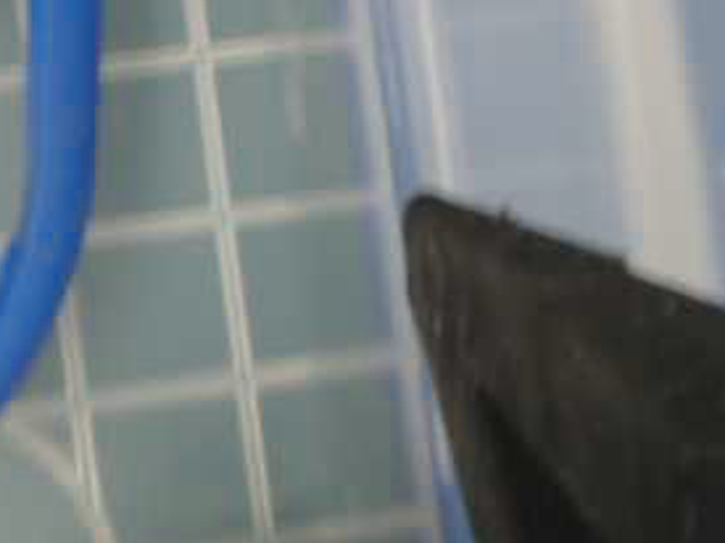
**Judging from the image, how far is pixel (175, 465) from pixel (502, 61), in inches?**
3.2

**how far away is pixel (502, 61) from the camera in this shot
Give it in inches.**
10.7

**What is the depth value of pixel (117, 249), in inches?**
10.2

